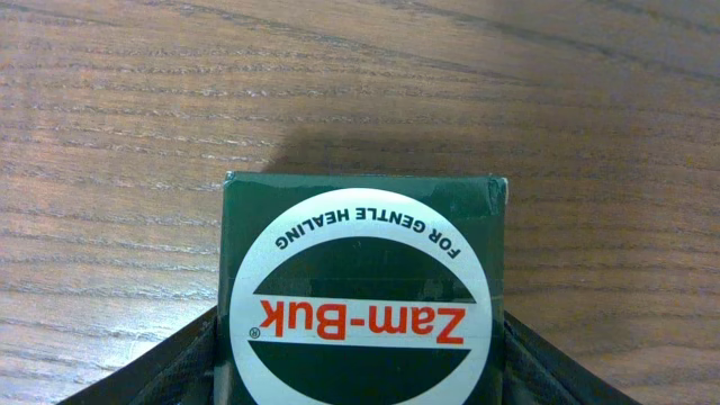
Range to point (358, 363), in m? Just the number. 0.076
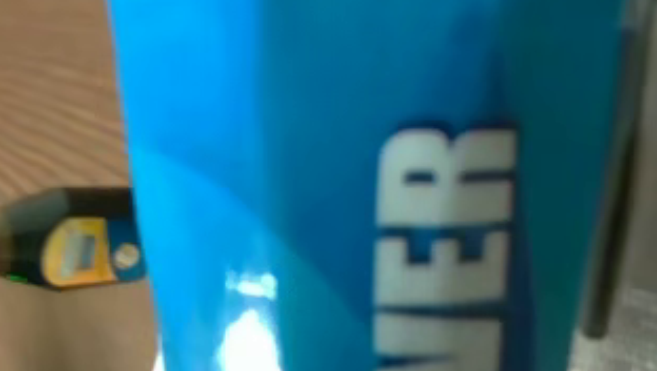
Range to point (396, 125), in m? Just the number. 0.046
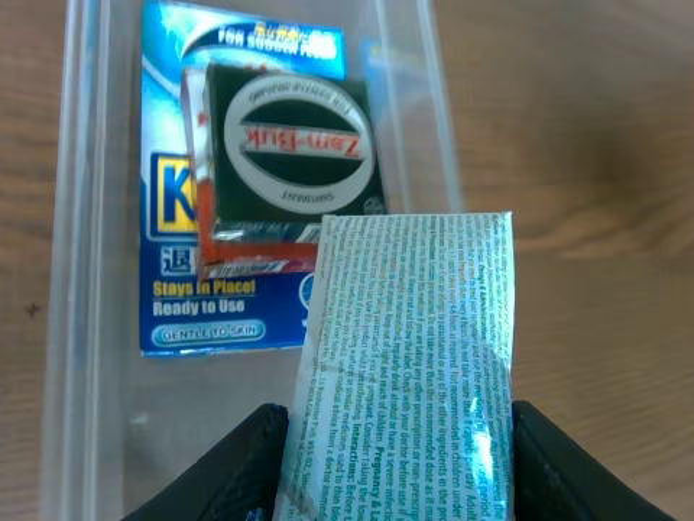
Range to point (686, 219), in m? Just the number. 0.379
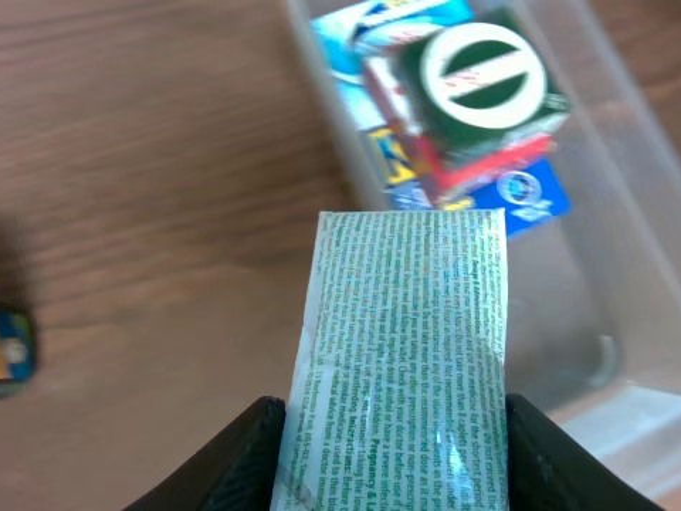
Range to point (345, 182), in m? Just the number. 0.295
